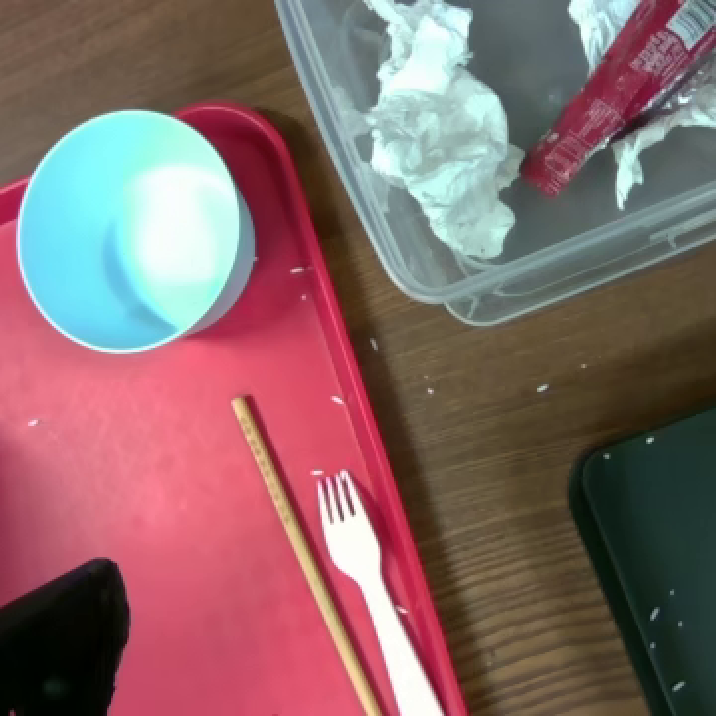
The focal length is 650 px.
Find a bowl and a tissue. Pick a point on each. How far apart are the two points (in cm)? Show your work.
Bowl: pixel (134, 219), depth ≈ 35.9 cm
Tissue: pixel (444, 156), depth ≈ 29.4 cm
Difference in the image plane ≈ 17.3 cm
Depth difference = 35.9 − 29.4 = 6.5 cm
Straight-line distance = √(difference in the image plane² + depth difference²) = √(17.3² + 6.5²) = 18.5 cm
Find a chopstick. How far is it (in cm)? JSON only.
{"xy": [303, 549], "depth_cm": 33.8}
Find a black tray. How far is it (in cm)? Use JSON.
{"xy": [669, 508], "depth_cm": 31.4}
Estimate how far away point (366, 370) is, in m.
0.341
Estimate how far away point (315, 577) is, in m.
0.336
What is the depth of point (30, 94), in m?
0.378
